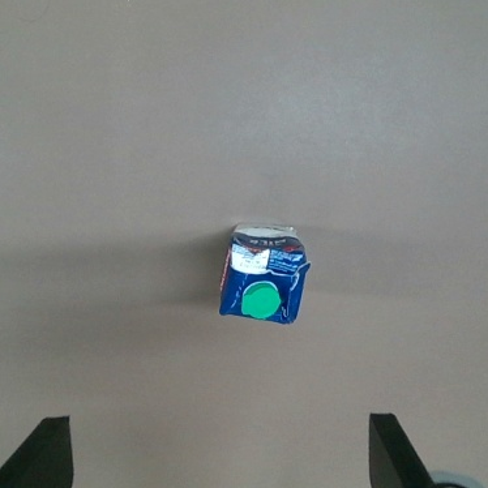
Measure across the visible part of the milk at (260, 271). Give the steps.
Physical span: about 7.1 cm
Edges: (225, 266), (305, 278)
Span in pixels = sqrt((305 - 225)^2 + (278 - 266)^2) = 81 px
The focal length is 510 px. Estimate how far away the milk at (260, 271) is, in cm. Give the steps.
Depth = focal length * physical span / span in pixels = 510 * 7.1 / 81 = 44.7 cm
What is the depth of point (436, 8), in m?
0.595
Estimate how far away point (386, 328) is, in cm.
65.1
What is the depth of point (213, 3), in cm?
59.1
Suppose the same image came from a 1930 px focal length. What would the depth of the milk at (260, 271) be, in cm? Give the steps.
Depth = focal length * physical span / span in pixels = 1930 * 7.1 / 81 = 169.2 cm
